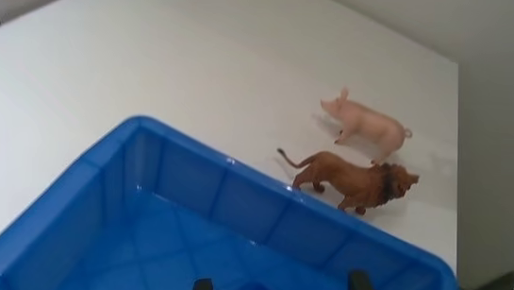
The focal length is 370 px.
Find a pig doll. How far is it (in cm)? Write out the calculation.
Position in the image: (375, 126)
Edge pixels: (320, 102), (395, 150)
Apparent size = sqrt((395 - 320)^2 + (150 - 102)^2) = 89 px
Real size: about 9.0 cm
Depth = focal length * real size / apparent size = 370 * 9.0 / 89 = 37.4 cm
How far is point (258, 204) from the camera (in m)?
0.25
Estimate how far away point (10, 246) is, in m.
0.17
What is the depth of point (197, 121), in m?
0.36
